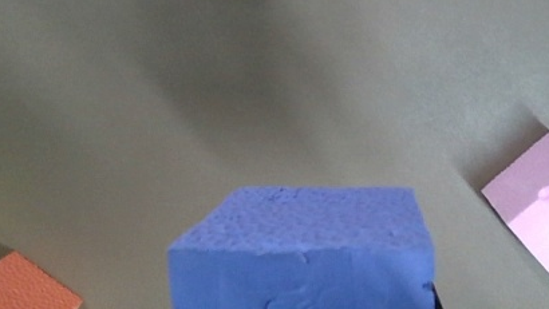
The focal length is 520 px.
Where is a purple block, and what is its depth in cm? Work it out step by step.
Pixel: (301, 286)
Edge pixels: (173, 306), (433, 306)
Span in pixels = 433 - 173 = 260 px
Physical span ≈ 5.9 cm
Distance = focal length * physical span / span in pixels = 520 * 5.9 / 260 = 11.8 cm
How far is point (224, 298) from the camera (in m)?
0.117
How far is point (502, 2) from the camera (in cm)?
32.3
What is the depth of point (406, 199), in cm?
15.9
